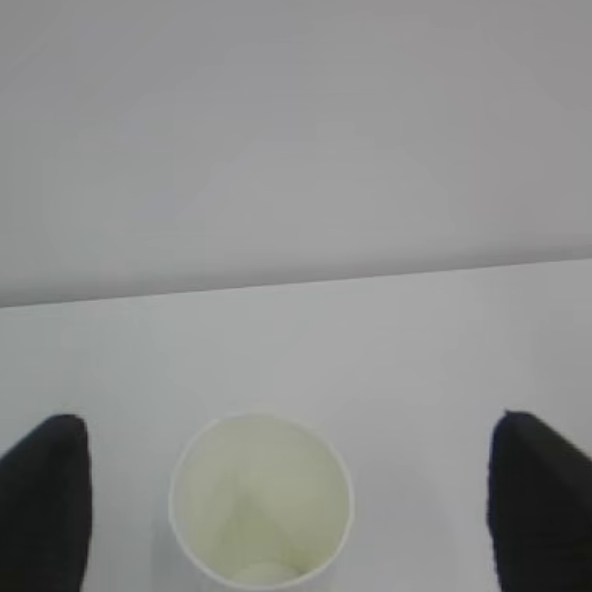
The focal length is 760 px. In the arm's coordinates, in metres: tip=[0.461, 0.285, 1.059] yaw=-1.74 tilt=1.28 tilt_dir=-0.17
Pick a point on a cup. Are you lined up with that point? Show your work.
Cup: pixel (260, 538)
Going straight down, the gripper lands: below the picture
Offset right in the picture ≈ -0.005 m
Offset up in the picture ≈ 0.170 m
Picture right, in the arm's axes = (cos(yaw), sin(yaw)) = (cos(-1.74), sin(-1.74)) = (-0.168, -0.986)
Picture up, in the arm's axes = (-sin(yaw), cos(yaw)) = (0.986, -0.168)
Move = offset right × picture right + offset up × picture up = -0.005 × (-0.168, -0.986) + 0.170 × (0.986, -0.168) = (0.168, -0.024) m
New position = tip + move = (0.461, 0.285) + (0.168, -0.024) = (0.629, 0.261) m
Distance to move = √(0.168² + (-0.024)²) = 0.170 m
Lined up (within 0.02 m)? 0.170 ≥ 0.02, so no
